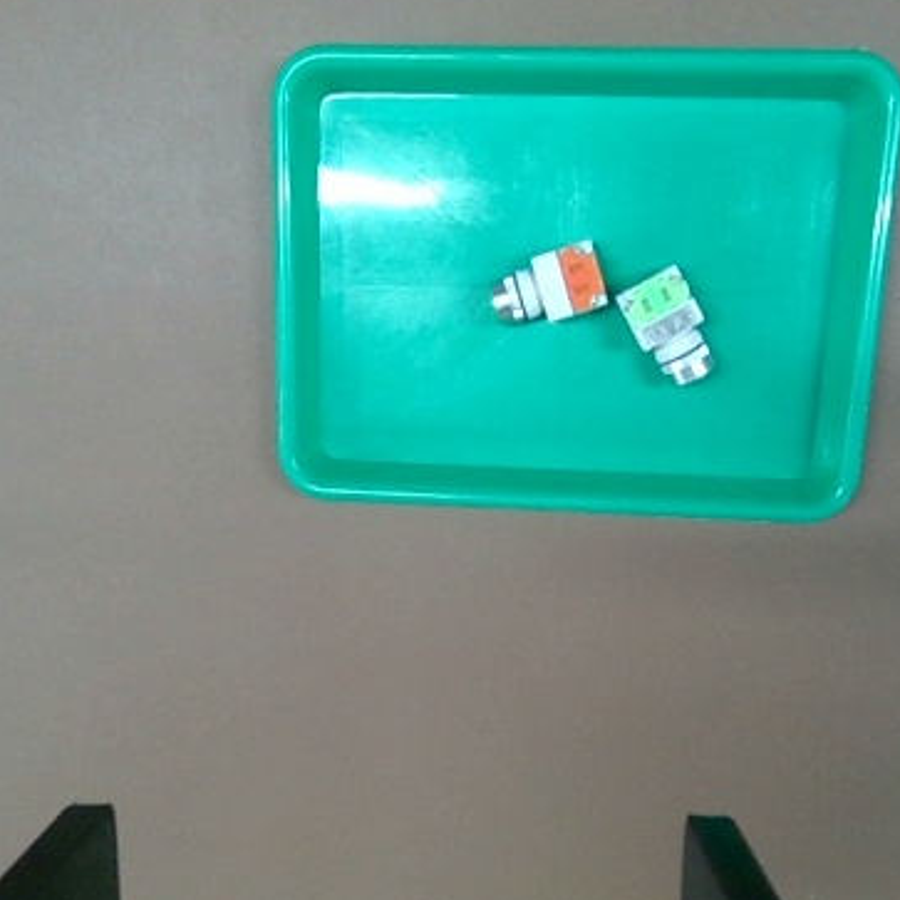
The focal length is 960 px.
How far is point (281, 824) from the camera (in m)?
0.66
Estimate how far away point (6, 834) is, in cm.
68.2
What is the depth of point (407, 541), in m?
0.60
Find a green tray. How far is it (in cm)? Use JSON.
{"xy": [407, 378], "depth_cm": 57.9}
